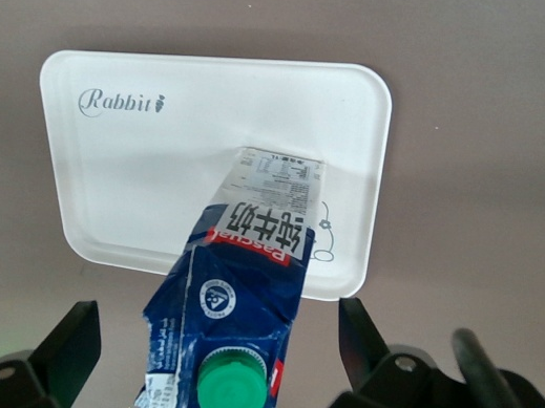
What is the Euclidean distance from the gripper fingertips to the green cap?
3.0 cm
